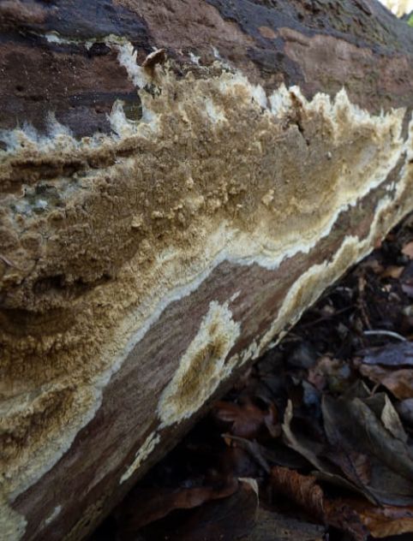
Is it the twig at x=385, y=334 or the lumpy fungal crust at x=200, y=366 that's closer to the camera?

the lumpy fungal crust

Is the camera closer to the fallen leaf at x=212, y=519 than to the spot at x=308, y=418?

yes

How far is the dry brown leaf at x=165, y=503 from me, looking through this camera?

46.7 cm

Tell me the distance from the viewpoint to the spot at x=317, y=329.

67.6 cm

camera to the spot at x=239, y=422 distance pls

54.9 cm

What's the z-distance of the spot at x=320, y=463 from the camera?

50.6 cm

